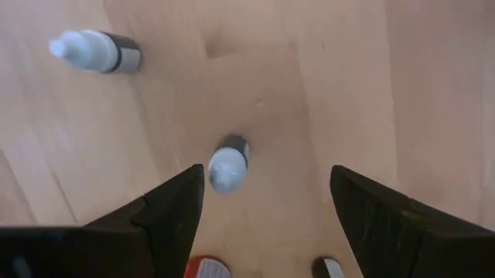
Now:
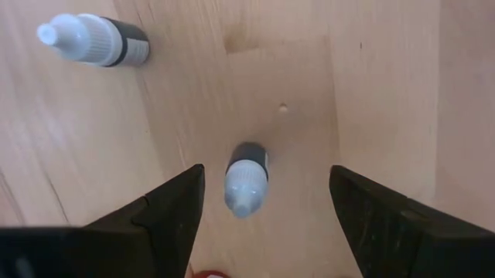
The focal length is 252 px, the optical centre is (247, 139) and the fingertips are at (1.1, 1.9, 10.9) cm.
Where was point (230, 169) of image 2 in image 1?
[214, 156]
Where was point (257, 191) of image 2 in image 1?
[237, 172]
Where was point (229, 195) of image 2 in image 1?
[212, 176]
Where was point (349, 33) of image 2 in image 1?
[312, 36]
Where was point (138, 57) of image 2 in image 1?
[132, 64]
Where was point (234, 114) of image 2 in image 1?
[217, 110]
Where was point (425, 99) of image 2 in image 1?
[380, 91]
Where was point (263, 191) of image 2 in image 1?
[241, 172]
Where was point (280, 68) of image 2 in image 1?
[255, 69]
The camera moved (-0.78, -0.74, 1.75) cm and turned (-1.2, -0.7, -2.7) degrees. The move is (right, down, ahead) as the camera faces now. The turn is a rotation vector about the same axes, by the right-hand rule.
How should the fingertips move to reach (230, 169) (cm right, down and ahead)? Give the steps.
Same point in image 1: (214, 156)
Lens distortion: small
With the camera's turn undone = (214, 156) rotated by (1.2, 0.7, 2.7) degrees = (217, 149)
Parallax in y = 149 - 169 = -20 px
Pixels from centre = 149 - 139 = 10 px
Depth = (focal length * move down - pixels from centre * move ahead) / parallax = (252 * (-0.74) - 10 * 1.75) / (-20) = (-186.48 - 17.5) / (-20) = -203.98 / (-20) = 10.2 cm
Right of the camera = (x - centre x) * depth / focal length = (230 - 247) * 10.2 / 252 = -0.7 cm
Down from the camera = (y - centre y) * depth / focal length = (169 - 139) * 10.2 / 252 = 1.2 cm
From the fingertips = (right, down, depth) - fingertips = (-0.7, 1.2, 10.2) - (1.1, 1.9, 10.9) = (-1.8, -0.7, -0.7) cm
Between the fingers? yes
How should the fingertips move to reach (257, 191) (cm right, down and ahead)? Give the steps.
Same point in image 1: (237, 172)
Lens distortion: small
With the camera's turn undone = (237, 172) rotated by (1.2, 0.7, 2.7) degrees = (239, 166)
Parallax in y = 166 - 191 = -25 px
Pixels from centre = 166 - 139 = 27 px
Depth = (focal length * move down - pixels from centre * move ahead) / parallax = (252 * (-0.74) - 27 * 1.75) / (-25) = (-186.48 - 47.25) / (-25) = -233.73 / (-25) = 9.3 cm
Right of the camera = (x - centre x) * depth / focal length = (257 - 247) * 9.3 / 252 = 0.4 cm
Down from the camera = (y - centre y) * depth / focal length = (191 - 139) * 9.3 / 252 = 1.9 cm
From the fingertips = (right, down, depth) - fingertips = (0.4, 1.9, 9.3) - (1.1, 1.9, 10.9) = (-0.7, 0.0, -1.6) cm
Between the fingers? yes
